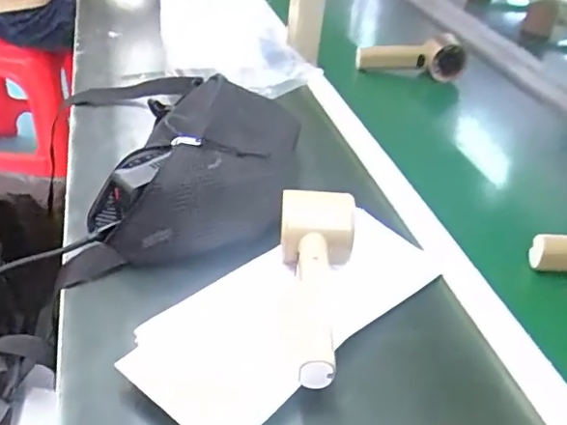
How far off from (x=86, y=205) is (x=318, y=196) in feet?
0.81

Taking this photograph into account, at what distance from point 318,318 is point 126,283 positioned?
0.16 meters

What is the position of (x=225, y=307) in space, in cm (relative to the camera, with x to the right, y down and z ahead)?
(-4.4, 7.3, 42.7)

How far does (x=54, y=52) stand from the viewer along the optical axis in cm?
140.4

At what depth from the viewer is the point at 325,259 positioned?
0.44m

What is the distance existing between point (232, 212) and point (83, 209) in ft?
0.54

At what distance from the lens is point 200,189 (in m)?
0.47

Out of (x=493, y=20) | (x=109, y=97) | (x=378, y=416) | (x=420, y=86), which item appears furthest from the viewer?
(x=493, y=20)

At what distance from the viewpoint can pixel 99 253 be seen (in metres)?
0.47

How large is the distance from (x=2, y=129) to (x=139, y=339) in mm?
1687

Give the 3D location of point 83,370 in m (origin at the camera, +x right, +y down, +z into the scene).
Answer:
(-0.138, 0.109, 0.386)

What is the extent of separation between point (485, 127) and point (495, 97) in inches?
2.35

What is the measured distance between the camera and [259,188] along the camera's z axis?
1.573 feet

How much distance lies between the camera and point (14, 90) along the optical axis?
1.71 meters

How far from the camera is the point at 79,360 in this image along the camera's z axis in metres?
0.39

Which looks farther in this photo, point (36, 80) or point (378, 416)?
point (36, 80)

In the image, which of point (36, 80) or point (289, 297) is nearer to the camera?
point (289, 297)

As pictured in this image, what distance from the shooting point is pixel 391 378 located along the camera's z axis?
15.73 inches

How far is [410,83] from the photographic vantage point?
855mm

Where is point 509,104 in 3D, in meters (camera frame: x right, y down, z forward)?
(0.387, -0.184, 0.958)

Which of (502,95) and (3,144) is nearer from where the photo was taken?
(502,95)

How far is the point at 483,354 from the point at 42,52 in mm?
1359

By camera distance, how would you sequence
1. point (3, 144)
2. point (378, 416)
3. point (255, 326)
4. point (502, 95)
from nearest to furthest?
1. point (378, 416)
2. point (255, 326)
3. point (502, 95)
4. point (3, 144)
